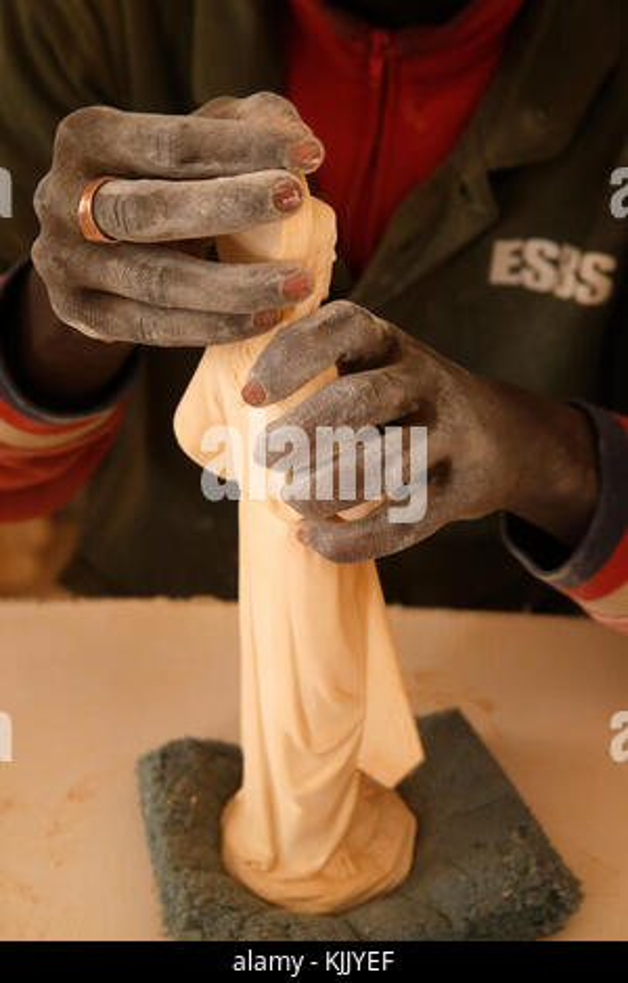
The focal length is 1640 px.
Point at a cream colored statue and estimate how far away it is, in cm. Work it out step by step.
Location: (302, 651)
Endpoints: (252, 231), (340, 908)
Span in the image = √((340 - 252)² + (908 - 231)²) = 683 px
Actual span ≈ 22.5 cm
Distance = focal length × actual span / span in the image = 1640 × 22.5 / 683 = 54.0 cm
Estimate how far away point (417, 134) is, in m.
0.607
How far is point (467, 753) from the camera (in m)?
0.599
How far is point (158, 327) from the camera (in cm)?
47.6
